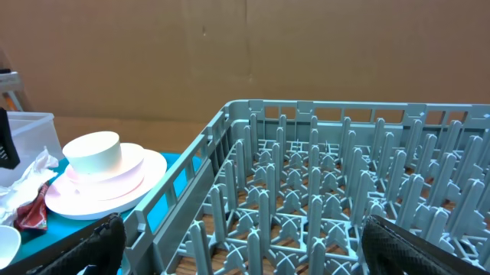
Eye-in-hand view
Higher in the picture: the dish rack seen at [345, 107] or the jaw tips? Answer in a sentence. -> In the picture, the dish rack seen at [345, 107] appears higher than the jaw tips.
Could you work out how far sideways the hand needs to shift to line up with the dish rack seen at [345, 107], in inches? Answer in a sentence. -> For the fingers to line up with the dish rack seen at [345, 107], the hand should shift 7.5 inches to the right.
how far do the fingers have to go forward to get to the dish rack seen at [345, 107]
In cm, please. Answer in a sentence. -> Looking down the gripper's axis, the fingertips are behind the dish rack seen at [345, 107] by 37.5 centimeters.
